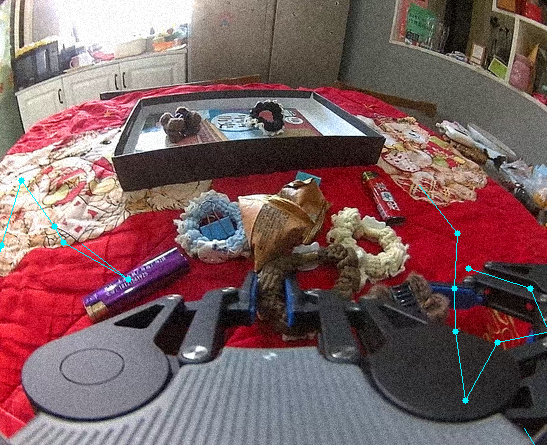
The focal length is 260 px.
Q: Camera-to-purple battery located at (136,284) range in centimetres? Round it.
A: Roughly 15 centimeters.
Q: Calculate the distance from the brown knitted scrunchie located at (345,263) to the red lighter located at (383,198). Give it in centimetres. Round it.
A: Roughly 12 centimeters.
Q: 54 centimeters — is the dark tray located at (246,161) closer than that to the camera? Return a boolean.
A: True
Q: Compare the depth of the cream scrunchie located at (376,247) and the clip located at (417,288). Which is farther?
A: The cream scrunchie.
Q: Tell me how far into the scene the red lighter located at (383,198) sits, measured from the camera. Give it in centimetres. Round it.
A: Roughly 25 centimeters.
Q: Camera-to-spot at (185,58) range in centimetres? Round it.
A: Roughly 136 centimeters.
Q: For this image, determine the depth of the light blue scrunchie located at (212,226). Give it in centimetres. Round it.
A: Roughly 19 centimeters.
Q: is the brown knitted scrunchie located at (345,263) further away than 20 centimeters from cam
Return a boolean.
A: False
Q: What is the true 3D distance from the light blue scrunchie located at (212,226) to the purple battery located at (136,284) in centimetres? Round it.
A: Roughly 7 centimeters.
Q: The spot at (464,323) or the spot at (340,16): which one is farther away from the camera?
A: The spot at (340,16).
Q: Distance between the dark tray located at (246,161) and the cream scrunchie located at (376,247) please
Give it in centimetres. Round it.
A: Roughly 15 centimeters.
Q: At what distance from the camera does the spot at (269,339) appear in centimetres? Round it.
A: Roughly 14 centimeters.
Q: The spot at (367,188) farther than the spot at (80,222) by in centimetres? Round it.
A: Roughly 8 centimeters.
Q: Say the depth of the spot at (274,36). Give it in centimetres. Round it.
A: Roughly 115 centimeters.
